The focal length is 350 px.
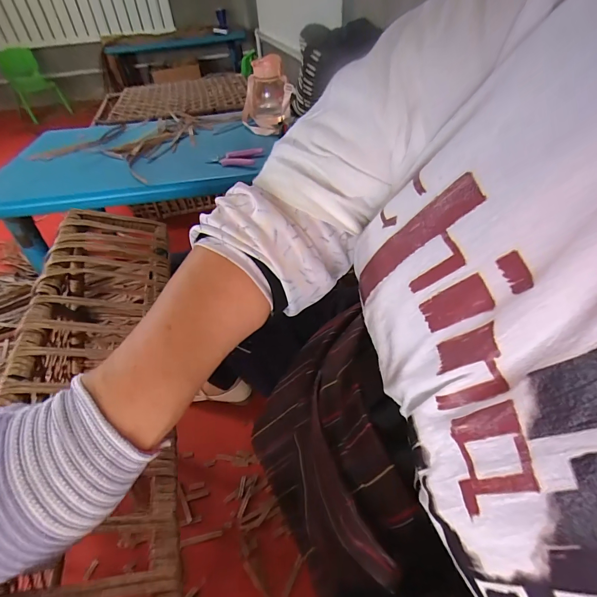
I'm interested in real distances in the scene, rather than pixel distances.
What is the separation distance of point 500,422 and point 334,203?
163mm

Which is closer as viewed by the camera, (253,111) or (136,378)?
(136,378)

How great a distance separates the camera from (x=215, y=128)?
1.05 metres

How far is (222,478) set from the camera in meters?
0.84

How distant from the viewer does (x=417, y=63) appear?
0.628 feet

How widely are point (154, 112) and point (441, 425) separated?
1.55m

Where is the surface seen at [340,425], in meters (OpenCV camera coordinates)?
(0.039, 0.117, 0.323)

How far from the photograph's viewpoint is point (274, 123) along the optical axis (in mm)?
1018

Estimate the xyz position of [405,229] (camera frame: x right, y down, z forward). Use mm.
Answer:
(61, -39, 201)

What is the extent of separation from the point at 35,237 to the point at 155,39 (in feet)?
4.44

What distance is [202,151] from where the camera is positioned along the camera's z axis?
93.7 cm

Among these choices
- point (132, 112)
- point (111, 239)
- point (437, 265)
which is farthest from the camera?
point (132, 112)

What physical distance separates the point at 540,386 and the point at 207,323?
0.17m

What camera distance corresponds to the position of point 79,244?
431 mm

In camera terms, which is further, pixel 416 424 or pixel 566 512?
pixel 416 424

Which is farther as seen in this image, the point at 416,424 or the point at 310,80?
the point at 310,80

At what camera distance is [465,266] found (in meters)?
0.17

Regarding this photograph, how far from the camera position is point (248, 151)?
0.89 metres

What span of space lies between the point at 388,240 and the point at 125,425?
0.18 meters

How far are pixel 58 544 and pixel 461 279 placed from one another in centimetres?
24.6

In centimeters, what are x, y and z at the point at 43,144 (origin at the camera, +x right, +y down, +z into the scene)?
(-79.0, -47.7, 108.8)

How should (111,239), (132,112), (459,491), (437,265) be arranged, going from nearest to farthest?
(459,491) < (437,265) < (111,239) < (132,112)

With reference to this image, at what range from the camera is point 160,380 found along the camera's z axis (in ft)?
0.64
